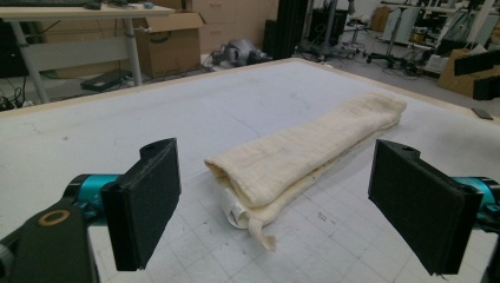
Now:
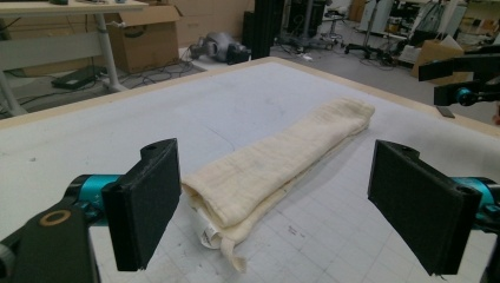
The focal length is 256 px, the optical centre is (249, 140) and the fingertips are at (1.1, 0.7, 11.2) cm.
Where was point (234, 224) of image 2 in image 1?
[261, 205]
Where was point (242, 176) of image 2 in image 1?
[269, 160]
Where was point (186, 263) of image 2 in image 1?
[212, 240]
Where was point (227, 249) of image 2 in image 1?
[255, 228]
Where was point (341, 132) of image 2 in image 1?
[371, 124]
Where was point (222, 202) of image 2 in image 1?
[250, 183]
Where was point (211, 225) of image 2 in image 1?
[238, 204]
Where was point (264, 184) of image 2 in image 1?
[293, 168]
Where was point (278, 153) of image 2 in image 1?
[307, 141]
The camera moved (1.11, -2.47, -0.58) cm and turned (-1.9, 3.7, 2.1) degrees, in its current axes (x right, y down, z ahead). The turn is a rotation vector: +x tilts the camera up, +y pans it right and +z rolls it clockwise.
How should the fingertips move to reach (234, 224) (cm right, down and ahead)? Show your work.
Match in image 1: (261, 205)
Lens distortion: small
Corrected for the turn = (261, 205) rotated by (1.9, -3.7, -2.1) degrees = (247, 196)
Disparity in y = 196 - 224 = -28 px
Pixels from centre = 196 - 140 = 56 px
Depth = (focal length * move down - pixels from centre * move ahead) / disparity = (256 * (-2.47) - 56 * (-0.58)) / (-28) = (-632.32 - (-32.48)) / (-28) = -599.84 / (-28) = 21.4 cm
Right of the camera = (x - centre x) * depth / focal length = (234 - 249) * 21.4 / 256 = -1.3 cm
Down from the camera = (y - centre y) * depth / focal length = (224 - 140) * 21.4 / 256 = 7.0 cm
From the fingertips = (right, down, depth) - fingertips = (-1.3, 7.0, 21.4) - (1.1, 0.7, 11.2) = (-2.4, 6.3, 10.2) cm
If I closed now, would that point be between the fingertips? no
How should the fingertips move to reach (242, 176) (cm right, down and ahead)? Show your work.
Match in image 1: (269, 160)
Lens distortion: small
Corrected for the turn = (269, 160) rotated by (1.9, -3.7, -2.1) degrees = (253, 151)
Disparity in y = 151 - 176 = -25 px
Pixels from centre = 151 - 140 = 11 px
Depth = (focal length * move down - pixels from centre * move ahead) / disparity = (256 * (-2.47) - 11 * (-0.58)) / (-25) = (-632.32 - (-6.38)) / (-25) = -625.94 / (-25) = 25.0 cm
Right of the camera = (x - centre x) * depth / focal length = (242 - 249) * 25.0 / 256 = -0.7 cm
Down from the camera = (y - centre y) * depth / focal length = (176 - 140) * 25.0 / 256 = 3.5 cm
From the fingertips = (right, down, depth) - fingertips = (-0.7, 3.5, 25.0) - (1.1, 0.7, 11.2) = (-1.8, 2.8, 13.8) cm
If I closed now, would that point be between the fingertips? no
